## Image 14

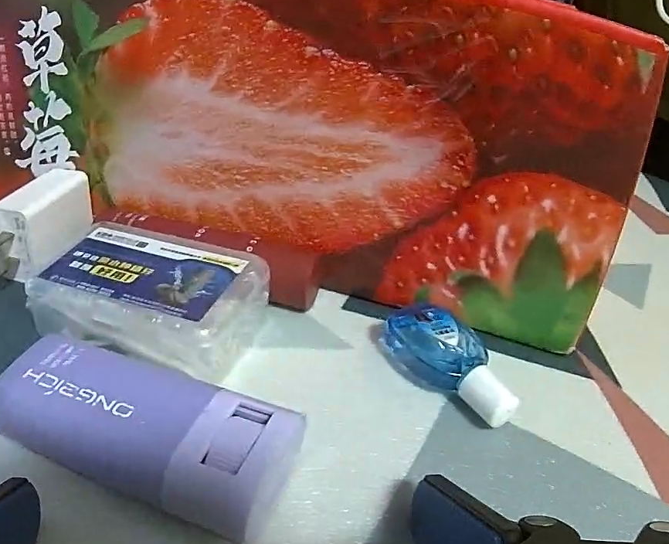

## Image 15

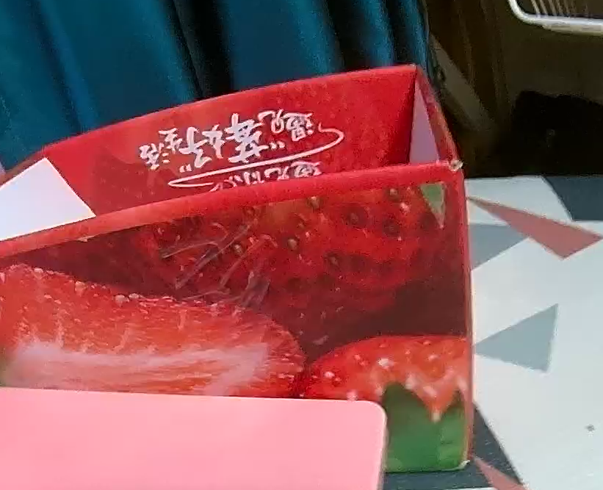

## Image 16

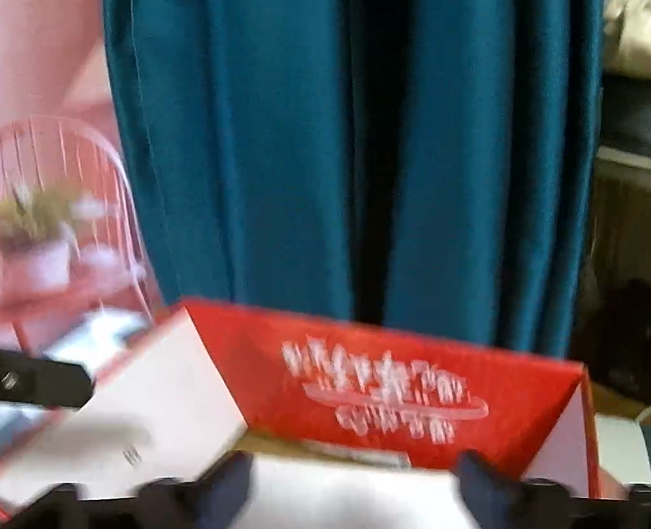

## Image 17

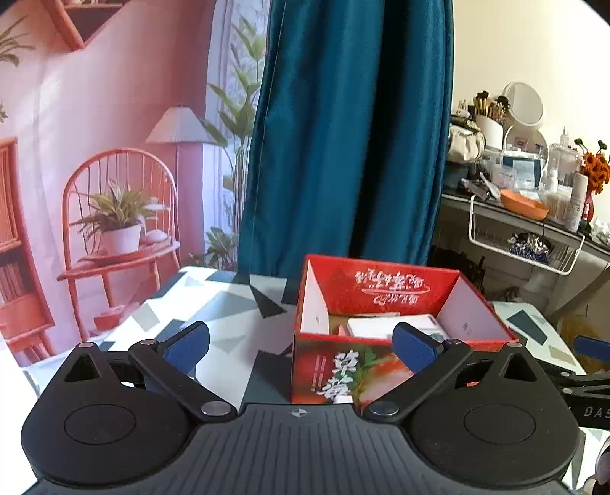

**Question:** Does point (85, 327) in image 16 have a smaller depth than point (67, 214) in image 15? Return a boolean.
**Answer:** False

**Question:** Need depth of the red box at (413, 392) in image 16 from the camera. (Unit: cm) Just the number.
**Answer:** 30.9

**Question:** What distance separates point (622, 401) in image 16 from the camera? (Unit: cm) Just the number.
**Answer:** 60.4

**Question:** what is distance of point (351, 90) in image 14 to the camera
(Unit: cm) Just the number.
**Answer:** 19.7

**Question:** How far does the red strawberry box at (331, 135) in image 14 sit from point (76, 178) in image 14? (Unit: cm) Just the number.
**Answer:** 11.8

